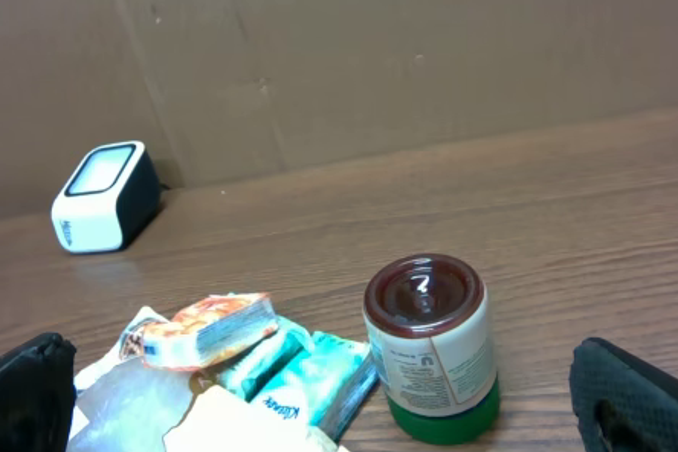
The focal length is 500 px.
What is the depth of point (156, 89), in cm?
63.0
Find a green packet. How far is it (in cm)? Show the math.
Position in the image: (242, 373)
Edges: (225, 389), (297, 325)
Size in pixels = sqrt((297 - 225)^2 + (389 - 325)^2) = 96 px
Physical size ≈ 5.8 cm
Distance = focal length * physical size / size in pixels = 500 * 5.8 / 96 = 30.2 cm
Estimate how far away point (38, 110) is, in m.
0.668
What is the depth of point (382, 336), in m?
0.243
